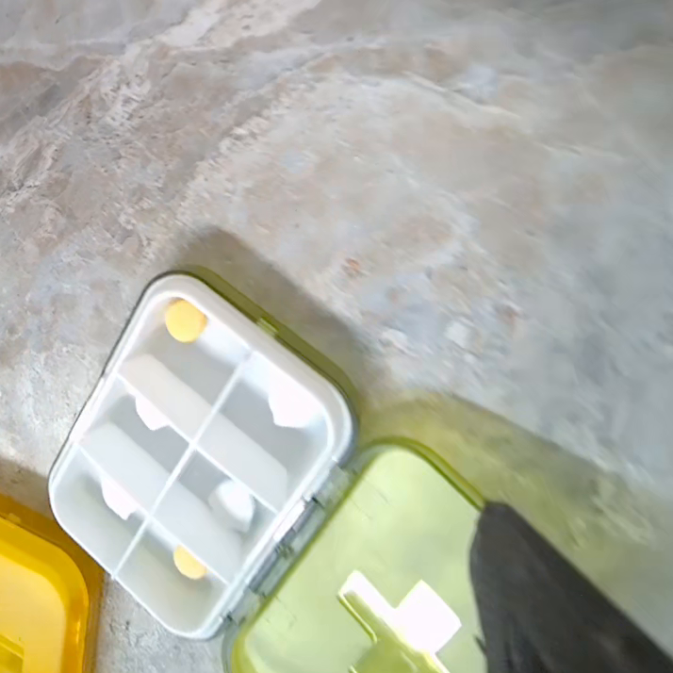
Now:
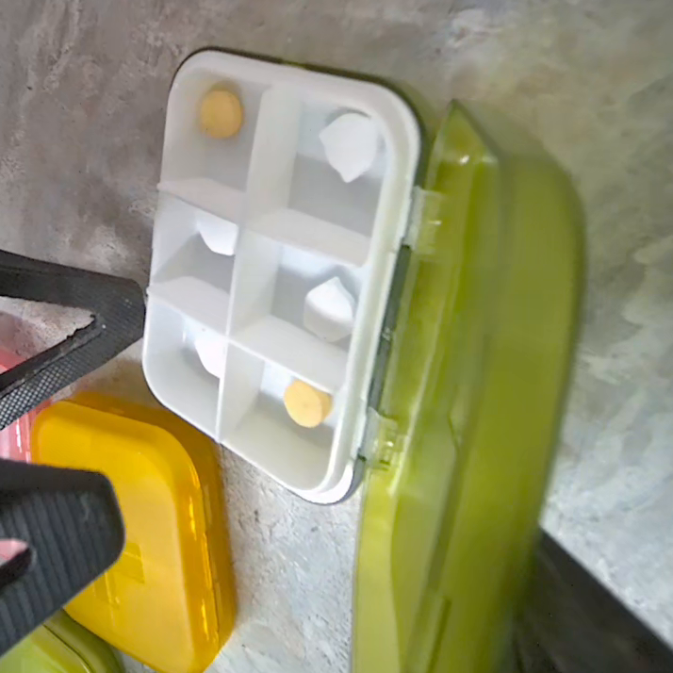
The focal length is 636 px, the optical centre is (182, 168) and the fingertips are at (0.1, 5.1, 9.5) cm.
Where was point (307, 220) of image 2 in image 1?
[236, 432]
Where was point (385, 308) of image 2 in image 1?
[290, 526]
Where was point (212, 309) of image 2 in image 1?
[129, 463]
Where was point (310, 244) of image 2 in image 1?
[233, 454]
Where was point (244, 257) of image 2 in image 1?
[171, 438]
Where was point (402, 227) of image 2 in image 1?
[321, 482]
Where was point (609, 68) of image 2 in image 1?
[478, 413]
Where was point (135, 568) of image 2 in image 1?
[13, 661]
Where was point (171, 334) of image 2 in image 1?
[81, 469]
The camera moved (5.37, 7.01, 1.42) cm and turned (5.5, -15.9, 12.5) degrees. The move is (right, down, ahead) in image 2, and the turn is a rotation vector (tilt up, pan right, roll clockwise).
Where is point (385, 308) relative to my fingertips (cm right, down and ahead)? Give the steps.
Same point in image 1: (290, 526)
Lens distortion: small, but non-square pixels can throw off triangulation
Depth: about 14.7 cm
Right of the camera: about 4.7 cm
Down from the camera: about 3.0 cm
Offset = (right, down, depth) - fingertips = (4.7, 3.0, 14.7) - (0.1, 5.1, 9.5) = (4.6, -2.1, 5.2) cm
Between the fingers? no
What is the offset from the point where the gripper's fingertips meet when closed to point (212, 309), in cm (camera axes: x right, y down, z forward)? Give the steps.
Same point in image 1: (129, 463)
Lens distortion: small
Corrected for the turn = (129, 463) rotated by (-5.5, 15.9, -12.5) degrees = (386, 536)
Disparity in y = 536 - 309 = 227 px
Pixels from centre = 536 - 168 = 368 px
Depth = (focal length * move down - pixels from centre * move ahead) / disparity = (636 * 7.01 - 368 * 1.42) / 227 = (4458.36 - 522.56) / 227 = 3935.8 / 227 = 17.3 cm
Right of the camera: about 0.8 cm
Down from the camera: about 3.6 cm
Offset = (right, down, depth) - fingertips = (0.8, 3.6, 17.3) - (0.1, 5.1, 9.5) = (0.7, -1.5, 7.8) cm
Between the fingers? no
